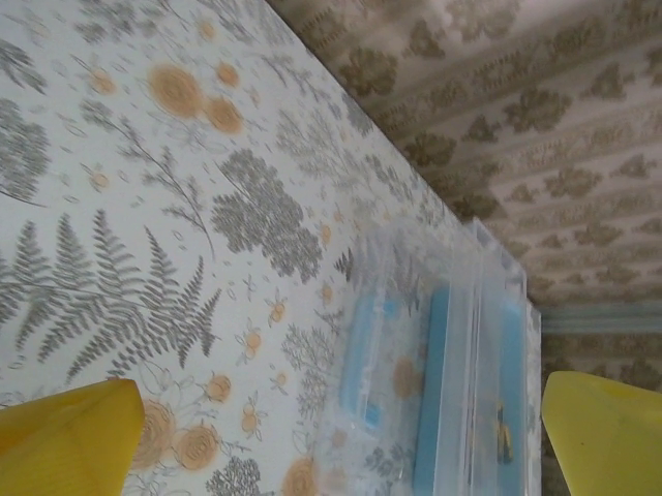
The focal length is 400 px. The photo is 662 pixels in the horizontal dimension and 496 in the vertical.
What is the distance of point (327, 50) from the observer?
44.9 cm

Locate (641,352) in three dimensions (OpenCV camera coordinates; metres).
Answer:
(0.587, 0.199, 0.761)

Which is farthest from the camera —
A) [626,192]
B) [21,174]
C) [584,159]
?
[626,192]

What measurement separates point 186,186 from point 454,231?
1.426 ft

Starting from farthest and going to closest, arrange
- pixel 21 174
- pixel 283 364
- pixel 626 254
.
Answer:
1. pixel 626 254
2. pixel 283 364
3. pixel 21 174

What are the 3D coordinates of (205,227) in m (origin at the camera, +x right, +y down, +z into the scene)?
(-0.096, -0.016, 0.301)

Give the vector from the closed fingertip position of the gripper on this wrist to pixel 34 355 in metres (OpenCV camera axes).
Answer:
(-0.162, 0.023, 0.119)

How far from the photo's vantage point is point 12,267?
0.212m

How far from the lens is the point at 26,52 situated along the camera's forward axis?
0.761 feet

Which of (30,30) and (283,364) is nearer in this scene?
(30,30)

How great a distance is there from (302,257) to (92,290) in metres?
0.176

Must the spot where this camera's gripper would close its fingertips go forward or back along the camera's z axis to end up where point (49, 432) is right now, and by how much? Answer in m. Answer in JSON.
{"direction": "back", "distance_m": 0.026}

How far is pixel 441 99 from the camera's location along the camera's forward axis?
1.550ft

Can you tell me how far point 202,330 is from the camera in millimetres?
287

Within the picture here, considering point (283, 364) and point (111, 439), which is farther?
point (283, 364)

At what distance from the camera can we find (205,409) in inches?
10.98

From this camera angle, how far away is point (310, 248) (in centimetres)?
38.0

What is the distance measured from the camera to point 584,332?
33.22 inches

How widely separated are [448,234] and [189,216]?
410mm

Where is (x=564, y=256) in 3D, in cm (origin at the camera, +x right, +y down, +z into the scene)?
(40.0, 1.4, 69.7)

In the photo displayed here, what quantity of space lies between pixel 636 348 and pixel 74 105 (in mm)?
952

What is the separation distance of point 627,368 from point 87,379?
35.30 inches

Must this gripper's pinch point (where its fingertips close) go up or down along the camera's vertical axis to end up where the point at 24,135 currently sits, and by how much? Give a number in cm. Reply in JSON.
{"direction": "up", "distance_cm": 9.8}

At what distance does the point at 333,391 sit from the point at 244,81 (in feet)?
0.954

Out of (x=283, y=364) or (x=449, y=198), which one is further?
(x=449, y=198)

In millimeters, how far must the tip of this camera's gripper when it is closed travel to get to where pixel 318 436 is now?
288

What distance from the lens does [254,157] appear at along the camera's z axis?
347 millimetres
